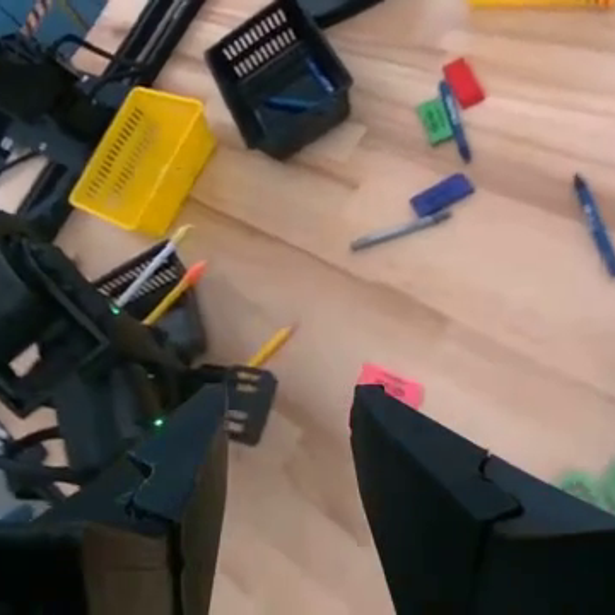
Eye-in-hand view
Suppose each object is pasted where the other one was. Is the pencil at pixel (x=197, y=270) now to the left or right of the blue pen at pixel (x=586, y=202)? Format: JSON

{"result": "right"}

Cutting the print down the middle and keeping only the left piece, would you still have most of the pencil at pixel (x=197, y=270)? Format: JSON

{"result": "yes"}

